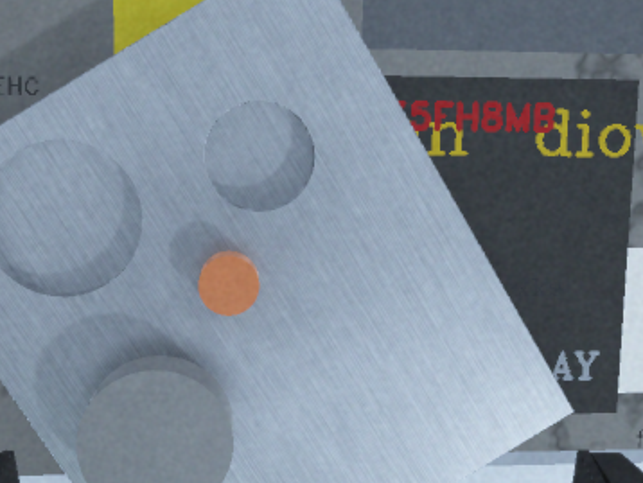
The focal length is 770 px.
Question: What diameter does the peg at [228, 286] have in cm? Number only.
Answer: 2.0

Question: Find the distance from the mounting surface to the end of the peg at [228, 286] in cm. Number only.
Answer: 1.0

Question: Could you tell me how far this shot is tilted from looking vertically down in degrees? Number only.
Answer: 11

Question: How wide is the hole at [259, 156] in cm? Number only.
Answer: 3.7

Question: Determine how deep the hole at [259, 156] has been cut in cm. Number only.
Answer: 0.8

